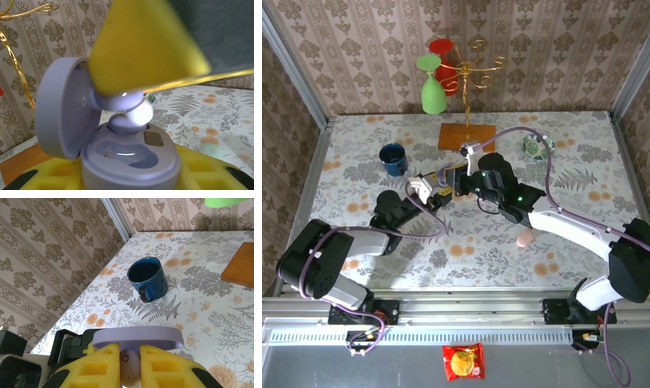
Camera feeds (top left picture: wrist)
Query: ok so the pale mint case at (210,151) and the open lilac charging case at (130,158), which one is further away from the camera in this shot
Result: The pale mint case
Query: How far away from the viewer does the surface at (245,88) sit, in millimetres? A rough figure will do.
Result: 613 mm
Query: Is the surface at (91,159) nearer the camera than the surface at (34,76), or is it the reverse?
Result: The surface at (91,159)
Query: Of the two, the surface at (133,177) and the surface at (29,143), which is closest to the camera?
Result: The surface at (133,177)
